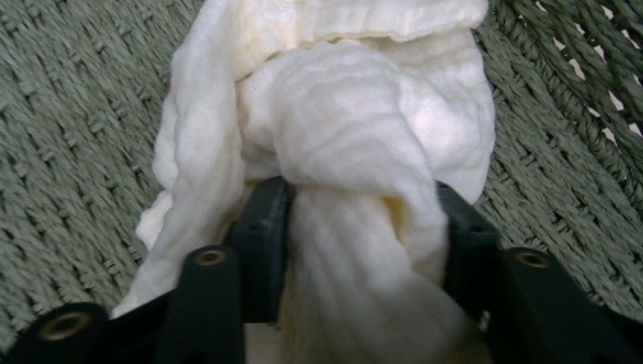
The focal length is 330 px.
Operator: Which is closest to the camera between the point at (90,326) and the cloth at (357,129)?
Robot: The point at (90,326) is closest.
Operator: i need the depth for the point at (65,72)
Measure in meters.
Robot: I'd estimate 0.127 m.
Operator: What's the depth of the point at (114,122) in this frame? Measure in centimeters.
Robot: The depth is 12.6 cm.
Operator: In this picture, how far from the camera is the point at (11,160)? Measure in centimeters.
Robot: Maybe 12.5 cm.
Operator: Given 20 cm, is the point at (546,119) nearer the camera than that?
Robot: Yep
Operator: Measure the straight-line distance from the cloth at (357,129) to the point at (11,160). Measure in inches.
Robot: About 5.3 in.
